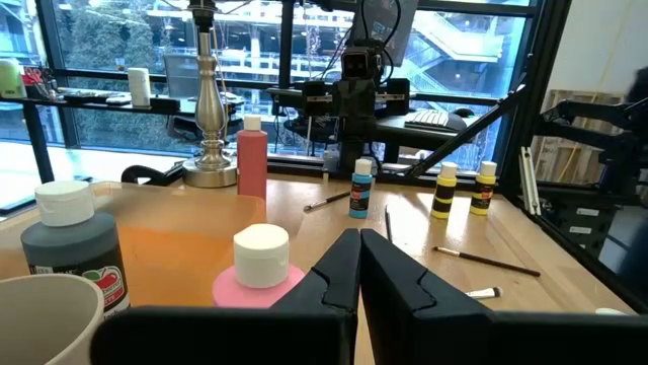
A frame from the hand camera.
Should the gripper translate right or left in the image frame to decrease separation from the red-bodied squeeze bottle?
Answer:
left
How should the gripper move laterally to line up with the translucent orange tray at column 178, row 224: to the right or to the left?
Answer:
left
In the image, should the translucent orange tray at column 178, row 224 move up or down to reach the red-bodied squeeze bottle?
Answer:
up
